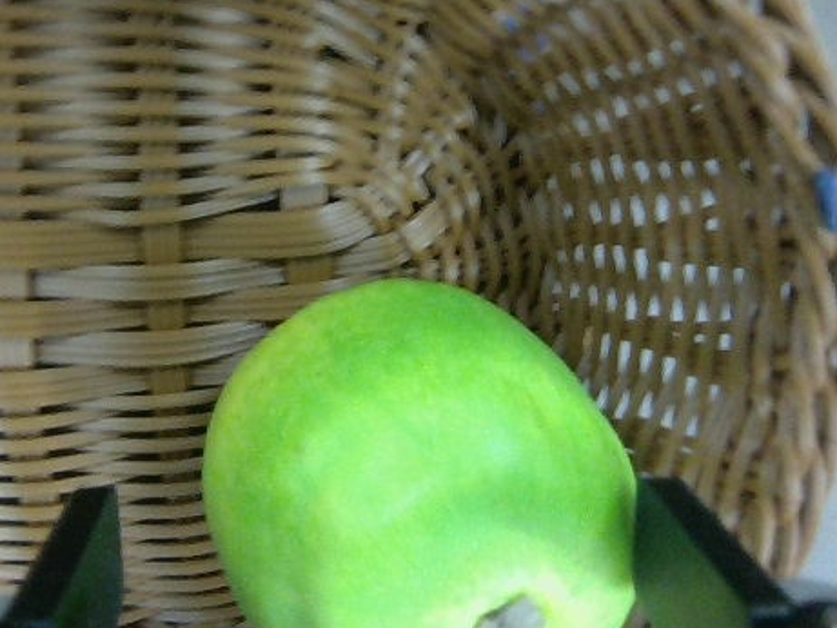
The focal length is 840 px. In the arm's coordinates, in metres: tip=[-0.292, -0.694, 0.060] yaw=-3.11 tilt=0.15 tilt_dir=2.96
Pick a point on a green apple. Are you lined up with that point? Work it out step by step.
Green apple: at (416, 474)
Going straight down, the gripper lands at: (371, 503)
Error right in the picture ≈ 0.003 m
Error up in the picture ≈ 0.014 m
Picture right, in the arm's axes = (cos(yaw), sin(yaw)) = (cos(-3.11), sin(-3.11)) = (-1.000, -0.032)
Picture up, in the arm's axes = (-sin(yaw), cos(yaw)) = (0.032, -1.000)
Move = error right × picture right + error up × picture up = 0.003 × (-1.000, -0.032) + 0.014 × (0.032, -1.000) = (-0.003, -0.014) m
Target = tip + move = (-0.292, -0.694) + (-0.003, -0.014) = (-0.295, -0.708) m
Distance to move = √((-0.003)² + (-0.014)²) = 0.014 m
Lined up (within 0.02 m)? 0.014 < 0.02, so yes
